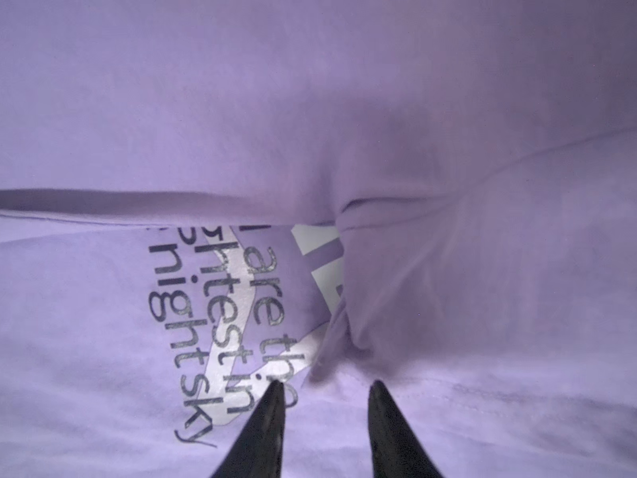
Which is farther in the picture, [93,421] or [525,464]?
[93,421]

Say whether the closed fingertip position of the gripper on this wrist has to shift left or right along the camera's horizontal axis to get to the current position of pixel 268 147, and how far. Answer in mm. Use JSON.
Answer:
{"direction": "left", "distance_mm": 20}

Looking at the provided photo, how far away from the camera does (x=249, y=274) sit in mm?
116

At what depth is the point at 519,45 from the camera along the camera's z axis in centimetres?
8.7

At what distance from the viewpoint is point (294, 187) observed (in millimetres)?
101

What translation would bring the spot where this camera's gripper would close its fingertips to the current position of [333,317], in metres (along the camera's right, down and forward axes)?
(0.004, -0.020, 0.017)

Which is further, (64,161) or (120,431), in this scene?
(120,431)

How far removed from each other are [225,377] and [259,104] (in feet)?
0.368

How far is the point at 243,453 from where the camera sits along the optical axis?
63 mm

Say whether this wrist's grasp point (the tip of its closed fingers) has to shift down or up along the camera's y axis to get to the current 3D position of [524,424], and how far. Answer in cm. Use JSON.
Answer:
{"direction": "down", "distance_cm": 2.2}

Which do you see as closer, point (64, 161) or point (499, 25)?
point (499, 25)

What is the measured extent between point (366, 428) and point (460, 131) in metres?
0.126

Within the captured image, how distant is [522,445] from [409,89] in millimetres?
145

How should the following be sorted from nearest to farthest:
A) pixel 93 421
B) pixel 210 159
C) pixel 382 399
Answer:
pixel 382 399 → pixel 210 159 → pixel 93 421

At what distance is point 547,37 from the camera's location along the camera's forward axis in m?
0.086

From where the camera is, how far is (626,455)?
10.5cm

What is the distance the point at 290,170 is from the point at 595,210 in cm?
10.9

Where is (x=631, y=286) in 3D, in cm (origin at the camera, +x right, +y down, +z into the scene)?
(11.2, 1.6, 9.2)

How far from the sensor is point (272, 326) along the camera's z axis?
12.0 centimetres

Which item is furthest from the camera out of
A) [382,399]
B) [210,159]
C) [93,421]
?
[93,421]

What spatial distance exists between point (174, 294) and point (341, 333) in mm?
75

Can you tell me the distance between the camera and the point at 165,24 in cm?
9.8

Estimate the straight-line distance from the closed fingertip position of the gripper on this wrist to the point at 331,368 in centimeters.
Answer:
1.8

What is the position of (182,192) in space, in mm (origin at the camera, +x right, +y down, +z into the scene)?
(-53, -17, 107)

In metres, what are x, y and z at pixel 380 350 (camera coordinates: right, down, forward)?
(0.025, 0.042, 0.106)

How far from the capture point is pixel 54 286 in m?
0.125

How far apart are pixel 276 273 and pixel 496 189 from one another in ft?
0.294
